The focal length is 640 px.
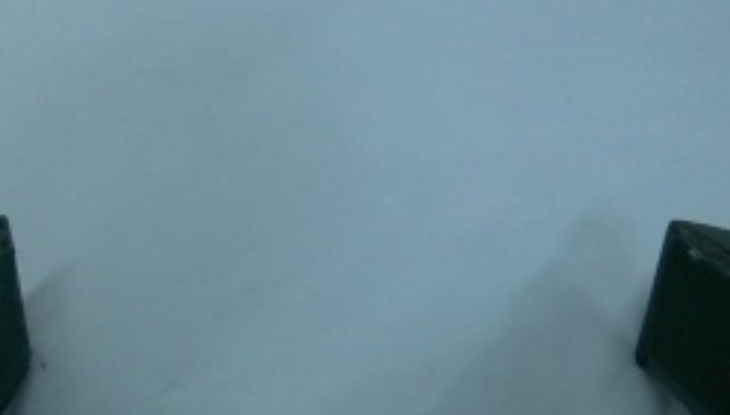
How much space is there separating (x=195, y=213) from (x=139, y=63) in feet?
0.110

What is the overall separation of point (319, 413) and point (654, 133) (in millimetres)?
81

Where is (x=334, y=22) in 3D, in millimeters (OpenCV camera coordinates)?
(-6, -36, 128)

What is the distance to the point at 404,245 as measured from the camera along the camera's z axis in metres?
0.108

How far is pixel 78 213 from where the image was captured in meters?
0.102

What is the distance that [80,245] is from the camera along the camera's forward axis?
99mm

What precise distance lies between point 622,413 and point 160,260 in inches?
2.97

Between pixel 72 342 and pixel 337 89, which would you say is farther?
pixel 337 89

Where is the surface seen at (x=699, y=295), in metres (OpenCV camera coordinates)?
(0.040, 0.011, 0.082)

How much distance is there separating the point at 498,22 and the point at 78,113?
0.083 m

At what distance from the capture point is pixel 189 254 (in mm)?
101

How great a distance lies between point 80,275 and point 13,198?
0.062 feet

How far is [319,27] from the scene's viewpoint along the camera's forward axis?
0.127 metres

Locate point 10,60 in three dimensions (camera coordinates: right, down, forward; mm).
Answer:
(-66, -28, 114)

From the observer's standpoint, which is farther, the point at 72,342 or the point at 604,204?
the point at 604,204

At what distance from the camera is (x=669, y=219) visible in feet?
0.384

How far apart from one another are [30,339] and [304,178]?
0.052 metres

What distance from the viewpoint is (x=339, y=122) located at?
11.7 centimetres

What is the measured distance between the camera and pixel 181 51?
120mm

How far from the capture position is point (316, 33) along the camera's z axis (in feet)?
0.414
